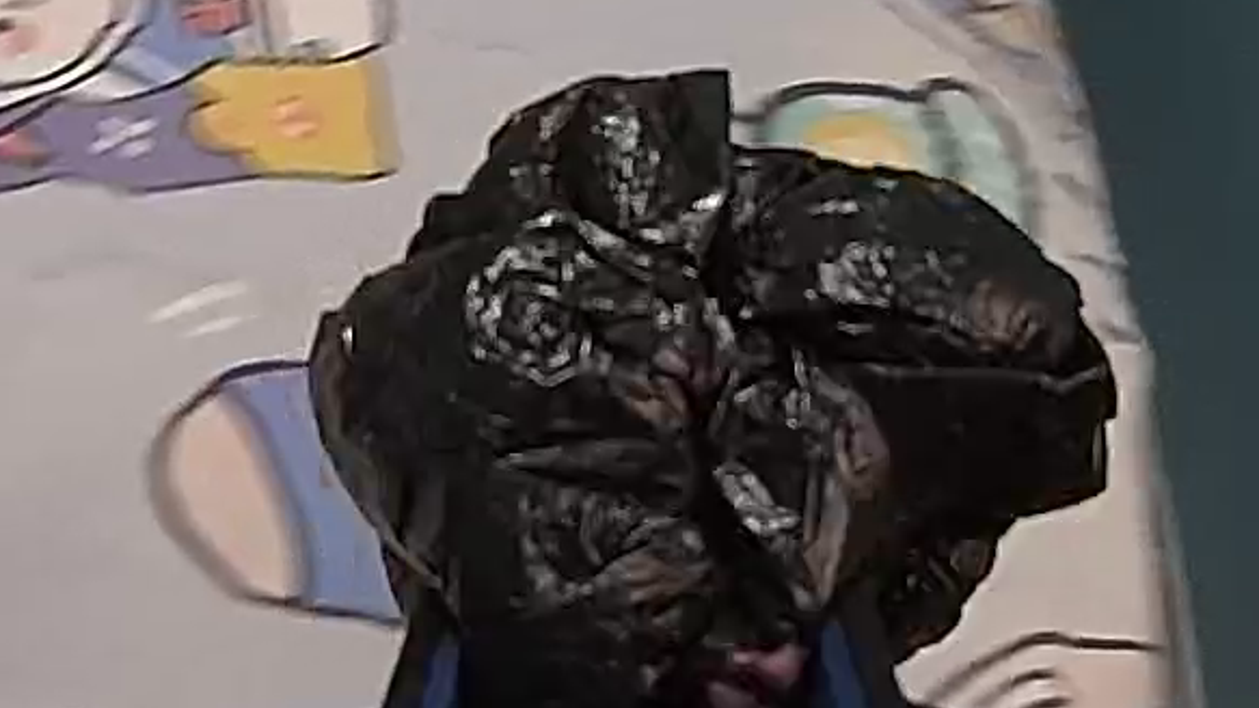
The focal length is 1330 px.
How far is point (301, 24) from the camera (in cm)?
50.8
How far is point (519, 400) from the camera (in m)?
0.110
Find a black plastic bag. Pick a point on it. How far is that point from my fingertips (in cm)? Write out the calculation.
Where the fingertips would meet: at (630, 643), depth ~ 13.1 cm
Black plastic bag: at (659, 393), depth ~ 11.1 cm
Ahead = object depth - fingertip depth = 11.1 - 13.1 = -2.0 cm
Right of the fingertips ~ 0.3 cm
Down from the fingertips ~ -2.7 cm
Total distance = sqrt(ahead**2 + right**2 + down**2) = sqrt((-2.0)**2 + 0.3**2 + (-2.7)**2) = 3.4 cm
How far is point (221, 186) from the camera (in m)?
0.432
